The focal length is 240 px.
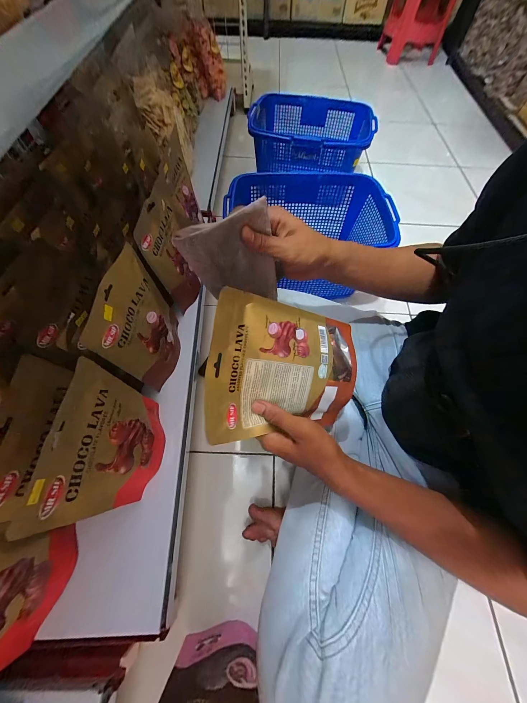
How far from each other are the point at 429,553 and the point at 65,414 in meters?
0.451

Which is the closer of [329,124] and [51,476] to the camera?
[51,476]

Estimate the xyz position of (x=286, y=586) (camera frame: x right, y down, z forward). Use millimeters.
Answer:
(27, 274, 280)

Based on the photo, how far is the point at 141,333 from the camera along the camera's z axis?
384 mm

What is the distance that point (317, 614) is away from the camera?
0.249m

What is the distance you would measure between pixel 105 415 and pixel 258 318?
241mm

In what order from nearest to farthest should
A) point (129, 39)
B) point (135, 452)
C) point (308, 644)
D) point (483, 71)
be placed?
1. point (308, 644)
2. point (135, 452)
3. point (129, 39)
4. point (483, 71)

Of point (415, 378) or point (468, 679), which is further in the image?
point (468, 679)

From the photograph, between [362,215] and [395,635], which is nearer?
[395,635]

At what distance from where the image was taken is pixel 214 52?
1.002 m

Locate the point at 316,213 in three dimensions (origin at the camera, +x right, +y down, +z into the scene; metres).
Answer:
(0.166, -0.428, 0.745)

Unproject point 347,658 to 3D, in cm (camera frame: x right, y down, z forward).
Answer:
(7.8, 28.5, 22.3)

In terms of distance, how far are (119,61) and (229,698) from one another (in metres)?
1.175

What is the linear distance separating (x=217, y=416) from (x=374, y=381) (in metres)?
0.320

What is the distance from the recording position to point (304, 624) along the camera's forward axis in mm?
246

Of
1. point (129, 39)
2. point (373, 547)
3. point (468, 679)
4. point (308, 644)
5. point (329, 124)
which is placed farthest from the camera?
point (329, 124)

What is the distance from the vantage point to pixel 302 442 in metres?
0.285

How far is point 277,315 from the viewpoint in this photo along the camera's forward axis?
30.3cm

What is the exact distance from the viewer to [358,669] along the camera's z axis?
0.220m

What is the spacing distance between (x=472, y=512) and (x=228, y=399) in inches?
12.47

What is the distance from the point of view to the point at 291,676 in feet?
0.737

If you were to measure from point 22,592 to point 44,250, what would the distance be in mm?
459

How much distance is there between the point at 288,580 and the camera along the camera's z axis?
283mm
